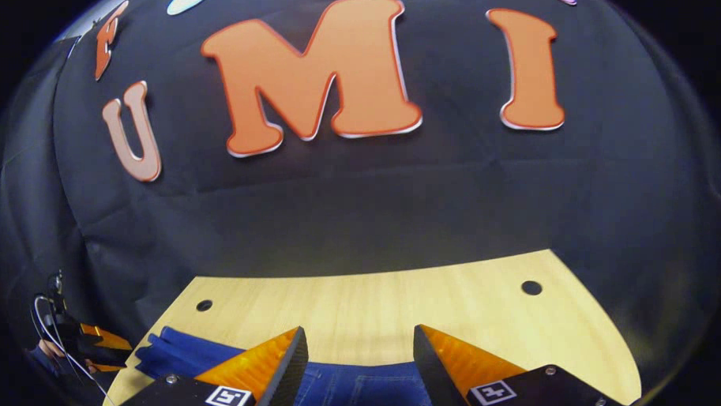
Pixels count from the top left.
**Question:** is the jeans at (x=358, y=405) more distant from the lens than the spot at pixel (x=358, y=314)
Yes or no?
**Answer:** no

**Question:** What's the camera depth reading for the black cloth wall at (x=358, y=208)?
**Answer:** 0.502 m

**Question:** Estimate the distance from the camera to the tabletop at (x=204, y=306).
**Answer:** 0.521 m

**Question:** what is distance of the spot at pixel (x=164, y=182) to the camera
**Answer:** 0.458 m

**Question:** So how far is the black cloth wall at (x=358, y=208) from the table at (x=397, y=303)?
**Answer:** 0.243 m

**Question:** Distance, the jeans at (x=358, y=405) to the spot at pixel (x=488, y=307)?
**Answer:** 0.335 m

**Question:** Given the table at (x=397, y=303) and the spot at pixel (x=325, y=87), return the one closer to the camera.
**Answer:** the spot at pixel (x=325, y=87)

